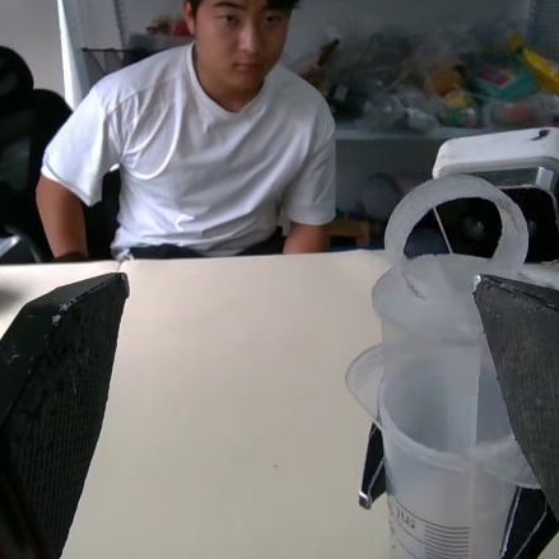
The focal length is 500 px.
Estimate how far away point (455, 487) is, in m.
0.142
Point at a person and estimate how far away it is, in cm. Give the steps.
Pixel: (215, 140)
Edge pixels: (78, 106), (323, 98)
Size in pixels = sqrt((323 - 78)^2 + (106 - 98)^2) = 245 px
True size ≈ 46.6 cm
Distance = focal length * true size / size in pixels = 500 * 46.6 / 245 = 95.1 cm
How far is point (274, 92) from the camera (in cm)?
93.1
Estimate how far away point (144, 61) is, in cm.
92.5
